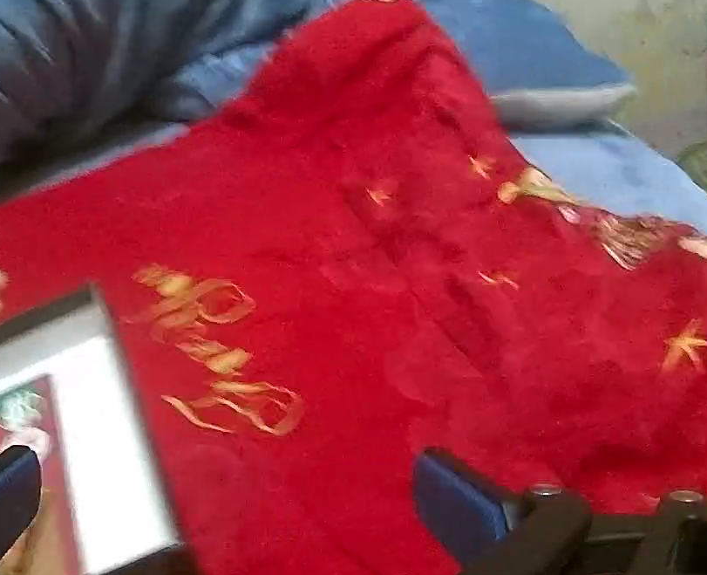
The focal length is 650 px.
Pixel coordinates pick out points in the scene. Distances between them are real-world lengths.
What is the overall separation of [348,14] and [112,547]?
53.1 centimetres

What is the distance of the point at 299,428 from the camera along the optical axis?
0.31 metres

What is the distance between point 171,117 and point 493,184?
0.44 m

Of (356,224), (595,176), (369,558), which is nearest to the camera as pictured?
(369,558)

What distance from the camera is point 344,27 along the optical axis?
1.959ft

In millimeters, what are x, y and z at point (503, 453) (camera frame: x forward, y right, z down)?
(277, 68, 72)

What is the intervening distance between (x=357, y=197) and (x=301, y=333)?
0.487ft

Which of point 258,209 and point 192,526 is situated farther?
point 258,209

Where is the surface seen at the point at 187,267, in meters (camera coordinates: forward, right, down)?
(0.445, -0.115, -0.014)

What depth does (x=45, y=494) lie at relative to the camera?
11.37 inches

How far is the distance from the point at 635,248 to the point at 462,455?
16.8 cm

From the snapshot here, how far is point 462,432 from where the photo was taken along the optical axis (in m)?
0.29

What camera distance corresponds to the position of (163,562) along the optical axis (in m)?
0.22

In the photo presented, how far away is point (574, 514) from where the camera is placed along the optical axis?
8.7 centimetres

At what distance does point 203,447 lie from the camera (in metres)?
0.31

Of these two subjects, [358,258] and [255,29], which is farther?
[255,29]

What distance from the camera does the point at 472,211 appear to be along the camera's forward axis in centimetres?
43.0

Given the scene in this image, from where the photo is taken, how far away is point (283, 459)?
296 mm

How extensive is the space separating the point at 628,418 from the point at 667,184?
0.28 m

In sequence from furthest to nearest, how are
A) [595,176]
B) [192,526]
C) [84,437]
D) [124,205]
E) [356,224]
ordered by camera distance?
[124,205] → [595,176] → [356,224] → [84,437] → [192,526]

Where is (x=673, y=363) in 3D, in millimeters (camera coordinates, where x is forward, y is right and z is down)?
(269, 147, 33)

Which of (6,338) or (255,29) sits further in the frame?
(255,29)

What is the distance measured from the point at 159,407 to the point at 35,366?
4.04 inches
